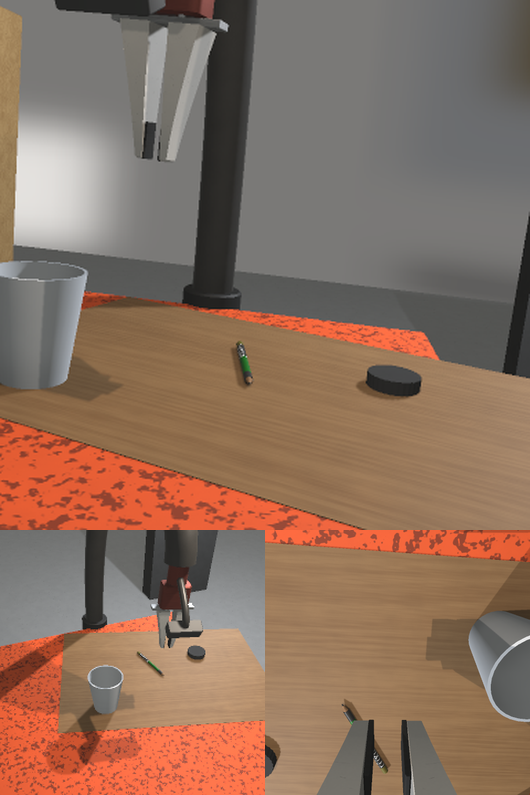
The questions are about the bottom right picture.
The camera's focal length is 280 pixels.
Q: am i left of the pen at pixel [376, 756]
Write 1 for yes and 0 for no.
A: 0
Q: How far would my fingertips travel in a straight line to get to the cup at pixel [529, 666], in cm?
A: 24.9cm
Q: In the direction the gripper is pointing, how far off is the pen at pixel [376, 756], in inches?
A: 8.3in
